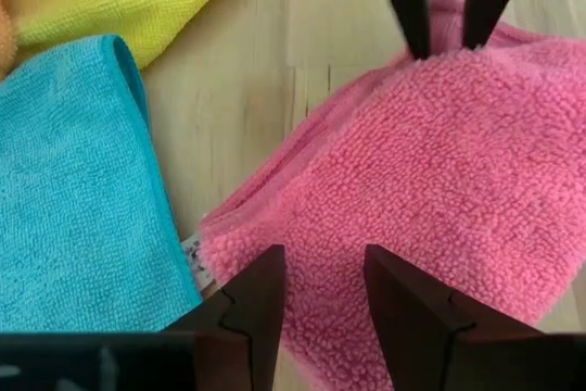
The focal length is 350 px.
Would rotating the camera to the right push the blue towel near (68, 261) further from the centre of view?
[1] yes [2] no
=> [1]
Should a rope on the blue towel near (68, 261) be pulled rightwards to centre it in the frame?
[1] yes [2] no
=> [1]
